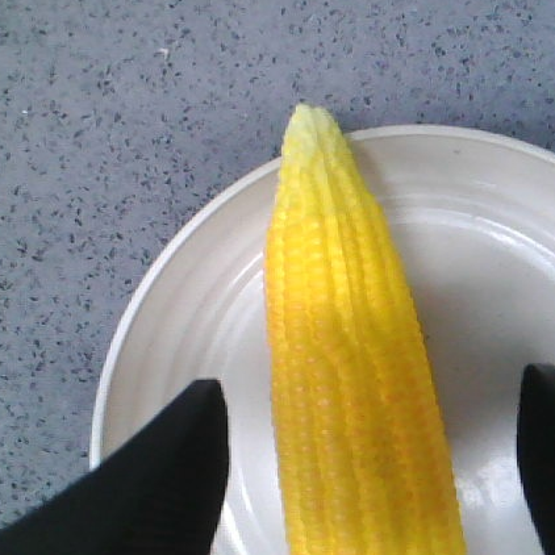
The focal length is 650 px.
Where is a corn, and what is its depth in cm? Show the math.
Pixel: (363, 450)
Endpoints: (271, 363), (423, 344)
Apparent span = √((423 - 271)² + (363 - 344)²) = 153 px
Actual span ≈ 4.2 cm
Depth = focal length × actual span / apparent span = 650 × 4.2 / 153 = 17.8 cm
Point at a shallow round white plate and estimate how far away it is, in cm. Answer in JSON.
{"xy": [535, 265], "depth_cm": 21.8}
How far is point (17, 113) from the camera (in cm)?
24.8
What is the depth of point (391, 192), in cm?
21.7
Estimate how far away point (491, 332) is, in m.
0.219
